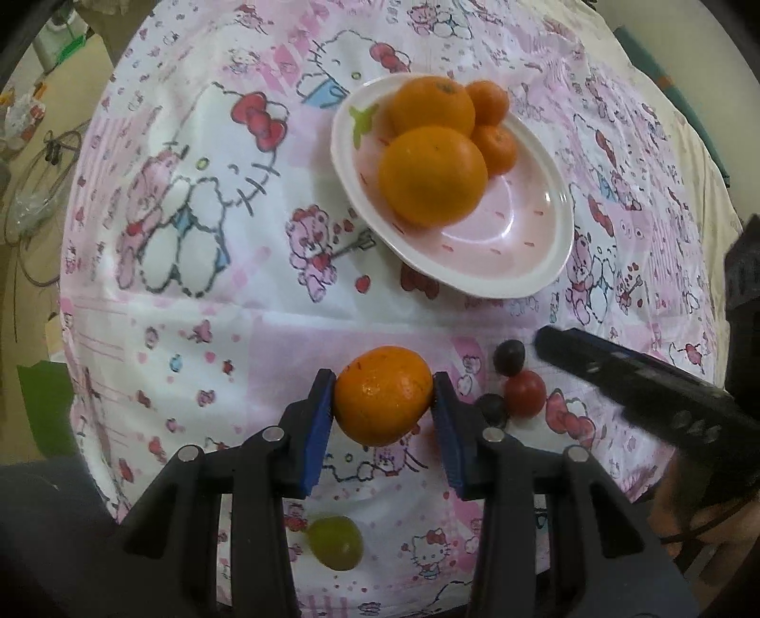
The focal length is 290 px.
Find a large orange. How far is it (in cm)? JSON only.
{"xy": [381, 395], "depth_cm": 9.9}
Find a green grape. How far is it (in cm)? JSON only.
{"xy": [336, 541], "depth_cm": 10.9}
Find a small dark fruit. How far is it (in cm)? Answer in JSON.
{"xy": [510, 352], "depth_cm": 17.3}
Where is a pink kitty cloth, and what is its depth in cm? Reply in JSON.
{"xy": [223, 269], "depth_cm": 12.9}
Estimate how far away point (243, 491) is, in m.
0.05
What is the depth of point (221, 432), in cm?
11.8
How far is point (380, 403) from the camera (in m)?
0.10
